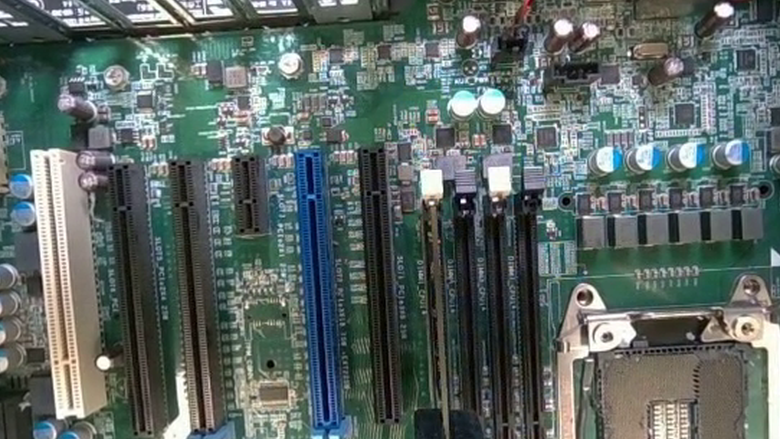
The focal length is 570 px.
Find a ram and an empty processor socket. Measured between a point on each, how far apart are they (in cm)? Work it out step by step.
Ram: pixel (436, 305), depth ~ 18.9 cm
Empty processor socket: pixel (669, 419), depth ~ 19.2 cm
Gap in the image plane ~ 8.9 cm
Depth gap = 19.2 - 18.9 = 0.3 cm
Straight-line distance = sqrt(gap in the image plane**2 + depth gap**2) = sqrt(8.9**2 + 0.3**2) = 8.9 cm
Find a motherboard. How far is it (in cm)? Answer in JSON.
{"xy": [275, 307], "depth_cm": 19.4}
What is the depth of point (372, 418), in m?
0.196
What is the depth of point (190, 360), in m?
0.186
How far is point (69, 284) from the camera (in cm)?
17.9
